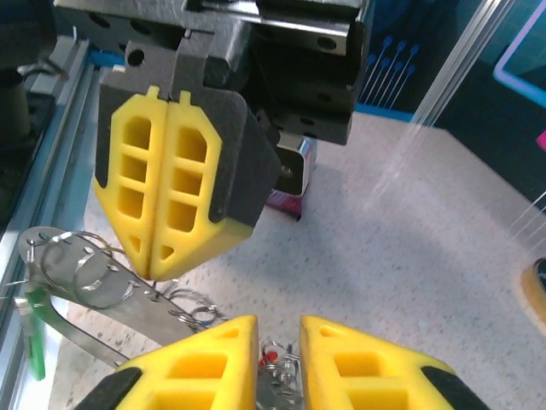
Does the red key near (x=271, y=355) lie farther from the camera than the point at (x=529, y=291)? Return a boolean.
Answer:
false
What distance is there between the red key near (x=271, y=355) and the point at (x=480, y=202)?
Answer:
roughly 47.2 centimeters
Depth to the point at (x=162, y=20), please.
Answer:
Approximately 9.7 centimeters.
